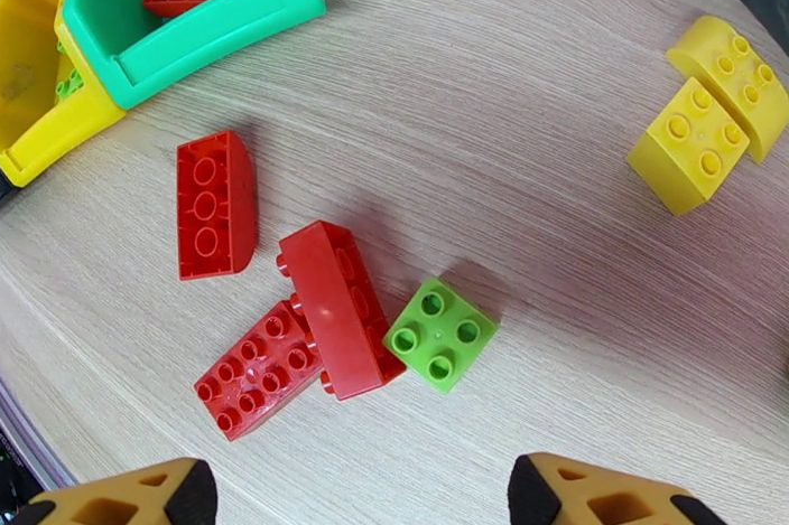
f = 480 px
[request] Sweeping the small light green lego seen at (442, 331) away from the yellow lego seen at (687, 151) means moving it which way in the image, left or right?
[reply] Left.
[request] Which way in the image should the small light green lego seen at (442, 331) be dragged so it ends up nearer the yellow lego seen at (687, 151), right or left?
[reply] Right.
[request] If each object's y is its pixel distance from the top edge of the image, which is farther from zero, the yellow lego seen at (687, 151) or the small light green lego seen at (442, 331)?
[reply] The small light green lego.
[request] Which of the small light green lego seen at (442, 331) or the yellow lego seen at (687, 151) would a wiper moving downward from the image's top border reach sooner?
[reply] The yellow lego.
